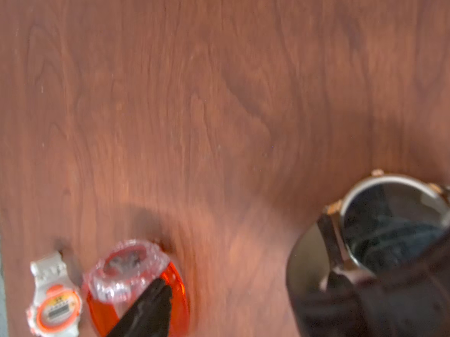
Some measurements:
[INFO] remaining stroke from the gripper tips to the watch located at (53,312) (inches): 2
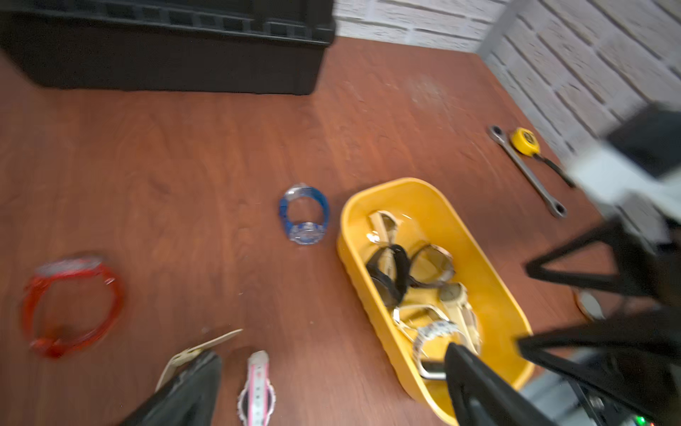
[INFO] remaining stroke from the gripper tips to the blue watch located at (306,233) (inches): 7
